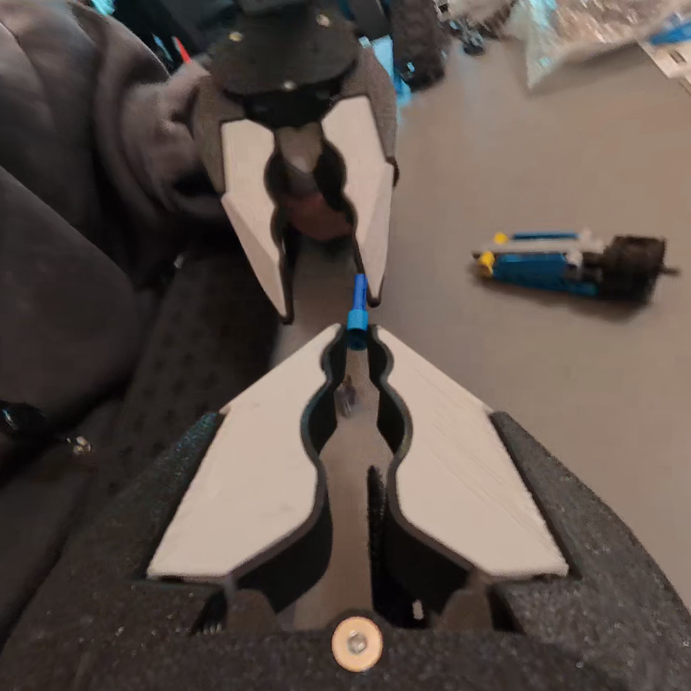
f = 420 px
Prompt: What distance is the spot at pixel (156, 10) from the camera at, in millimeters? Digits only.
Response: 1039

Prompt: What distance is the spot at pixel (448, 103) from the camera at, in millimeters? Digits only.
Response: 394

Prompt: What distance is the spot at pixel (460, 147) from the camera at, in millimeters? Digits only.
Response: 345

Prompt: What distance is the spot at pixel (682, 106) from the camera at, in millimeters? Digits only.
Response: 278

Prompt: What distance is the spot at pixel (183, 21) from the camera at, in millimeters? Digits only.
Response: 1067

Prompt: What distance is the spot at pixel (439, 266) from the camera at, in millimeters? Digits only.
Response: 275

